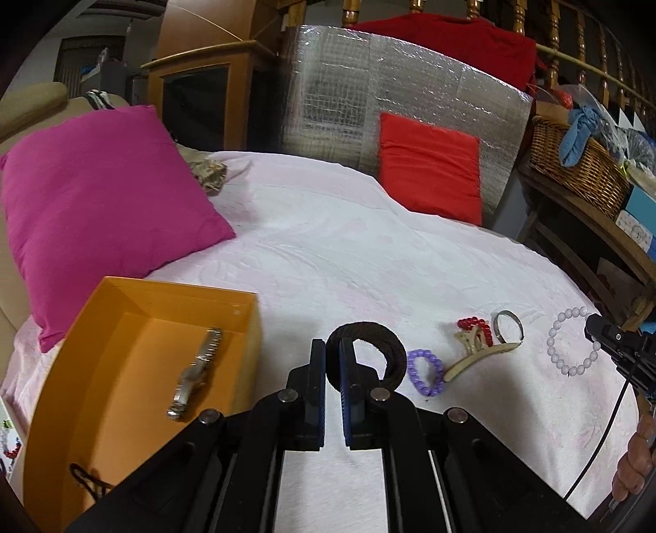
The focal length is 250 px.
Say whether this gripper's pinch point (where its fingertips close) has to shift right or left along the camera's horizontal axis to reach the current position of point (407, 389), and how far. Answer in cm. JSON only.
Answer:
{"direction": "right", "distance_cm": 8.1}

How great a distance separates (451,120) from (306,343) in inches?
38.42

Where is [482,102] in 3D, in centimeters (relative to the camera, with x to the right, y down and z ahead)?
(60.4, -70.0, 65.4)

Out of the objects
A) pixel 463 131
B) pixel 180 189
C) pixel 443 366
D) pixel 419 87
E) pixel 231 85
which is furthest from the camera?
pixel 463 131

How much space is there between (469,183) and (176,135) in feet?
3.44

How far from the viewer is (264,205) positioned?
500 mm

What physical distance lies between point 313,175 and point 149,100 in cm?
72.9

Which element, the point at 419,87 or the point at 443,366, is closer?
the point at 443,366

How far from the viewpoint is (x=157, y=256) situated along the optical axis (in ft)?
0.99

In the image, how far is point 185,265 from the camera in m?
0.34

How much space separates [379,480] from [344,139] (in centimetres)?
100.2

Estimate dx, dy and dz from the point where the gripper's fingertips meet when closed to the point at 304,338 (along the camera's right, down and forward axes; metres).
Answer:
(-0.024, 0.025, 0.132)

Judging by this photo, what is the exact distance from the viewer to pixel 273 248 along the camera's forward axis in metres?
0.40

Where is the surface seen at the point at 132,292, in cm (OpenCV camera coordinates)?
(-21.8, 1.3, 22.0)

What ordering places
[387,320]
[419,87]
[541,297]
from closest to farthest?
[387,320] → [541,297] → [419,87]

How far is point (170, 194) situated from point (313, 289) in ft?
0.88

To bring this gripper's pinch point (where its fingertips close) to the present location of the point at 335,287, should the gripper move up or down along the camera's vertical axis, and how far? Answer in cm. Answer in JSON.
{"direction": "up", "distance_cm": 2.7}

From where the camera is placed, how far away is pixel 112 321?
0.22m

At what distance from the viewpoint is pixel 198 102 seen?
1.938 feet

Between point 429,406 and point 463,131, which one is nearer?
point 429,406

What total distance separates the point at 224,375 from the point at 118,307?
167mm

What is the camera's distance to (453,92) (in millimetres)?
662

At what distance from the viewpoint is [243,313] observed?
9.01 inches

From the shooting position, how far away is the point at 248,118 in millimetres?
672

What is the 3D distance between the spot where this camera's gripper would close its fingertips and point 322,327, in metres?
0.15

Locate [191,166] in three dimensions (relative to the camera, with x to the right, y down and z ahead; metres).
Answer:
(-0.286, -0.243, 0.434)

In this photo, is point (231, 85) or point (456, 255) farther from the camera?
point (231, 85)
